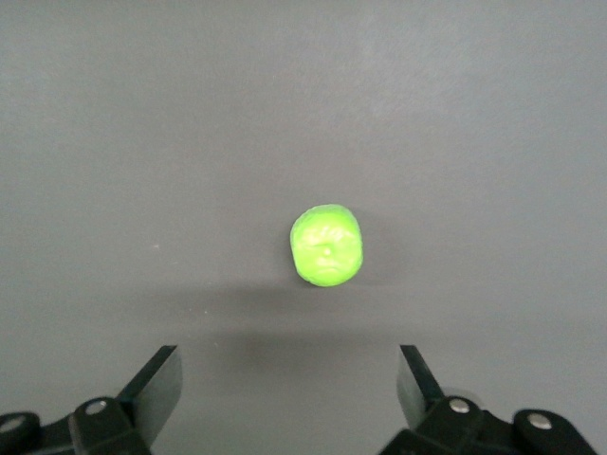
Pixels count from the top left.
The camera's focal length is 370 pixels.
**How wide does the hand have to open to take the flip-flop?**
I don't see the flip-flop anywhere in the frame.

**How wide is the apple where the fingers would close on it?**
It measures about 6.0 centimeters.

